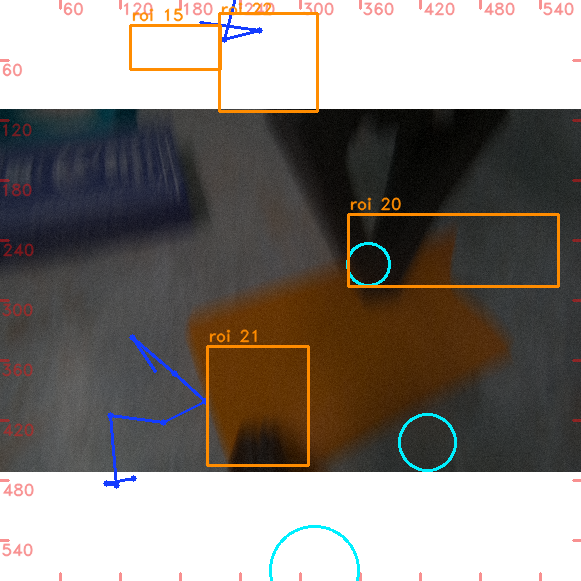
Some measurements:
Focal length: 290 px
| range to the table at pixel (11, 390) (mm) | 95 |
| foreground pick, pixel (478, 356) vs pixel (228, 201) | pixel (478, 356) |
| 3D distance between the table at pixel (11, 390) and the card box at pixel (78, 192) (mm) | 79 |
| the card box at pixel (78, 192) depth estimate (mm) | 118 |
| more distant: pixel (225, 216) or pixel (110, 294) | pixel (225, 216) |
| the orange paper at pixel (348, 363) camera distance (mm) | 118 |
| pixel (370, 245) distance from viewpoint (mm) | 107 |
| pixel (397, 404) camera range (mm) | 114 |
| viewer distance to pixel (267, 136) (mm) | 189 |
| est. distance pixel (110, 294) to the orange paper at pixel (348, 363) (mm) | 104 |
